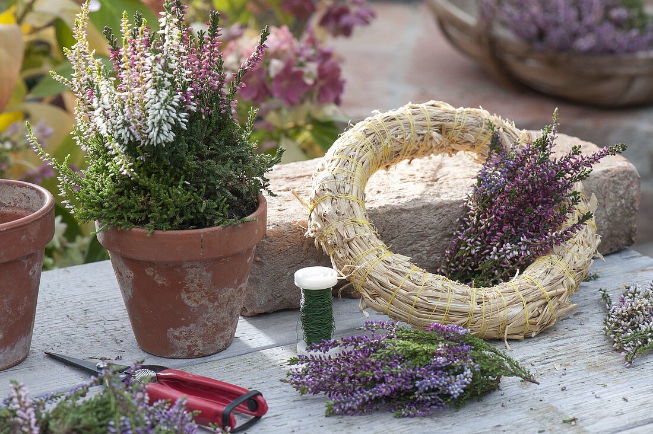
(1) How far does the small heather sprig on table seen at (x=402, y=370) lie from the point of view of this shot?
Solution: 83.9 cm
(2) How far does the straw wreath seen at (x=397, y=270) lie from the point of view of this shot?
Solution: 94.3 cm
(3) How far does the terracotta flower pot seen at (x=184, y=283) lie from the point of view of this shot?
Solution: 89.3 cm
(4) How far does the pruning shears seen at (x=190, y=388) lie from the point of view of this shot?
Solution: 85.4 cm
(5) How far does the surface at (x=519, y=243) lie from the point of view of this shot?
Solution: 98.4 cm
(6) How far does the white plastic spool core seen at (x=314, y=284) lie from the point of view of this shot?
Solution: 89.5 cm
